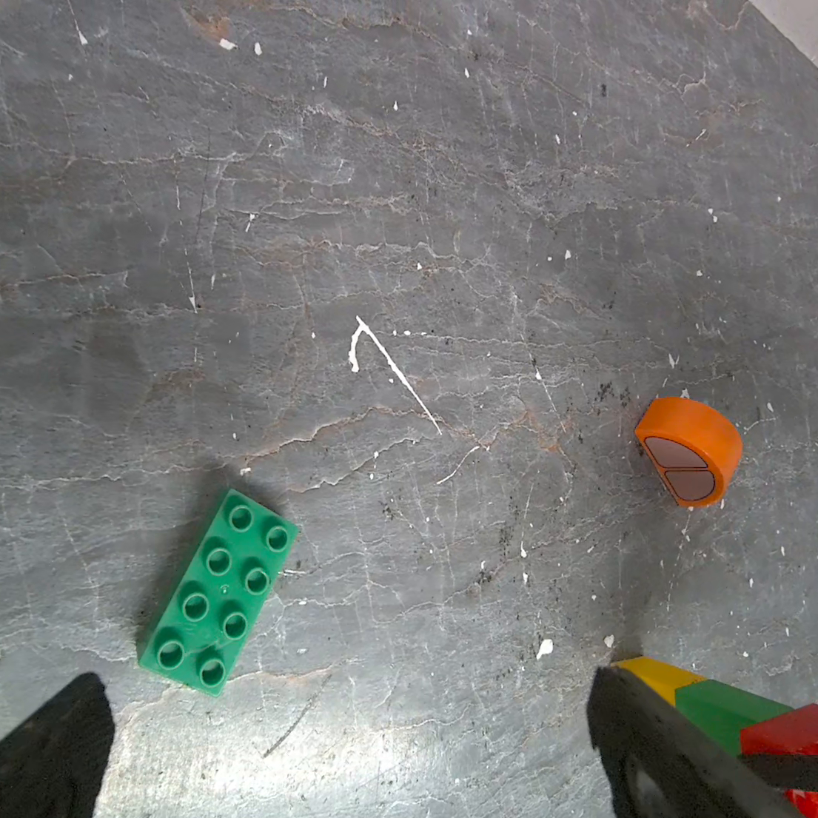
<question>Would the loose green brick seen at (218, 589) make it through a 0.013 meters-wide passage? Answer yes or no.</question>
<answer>no</answer>
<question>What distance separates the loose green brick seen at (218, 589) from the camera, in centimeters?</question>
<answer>around 18.1 centimeters</answer>
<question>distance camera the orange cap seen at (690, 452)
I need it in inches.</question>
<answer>around 11.8 inches</answer>
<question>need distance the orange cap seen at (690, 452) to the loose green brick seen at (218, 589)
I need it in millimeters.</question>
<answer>around 282 millimeters</answer>
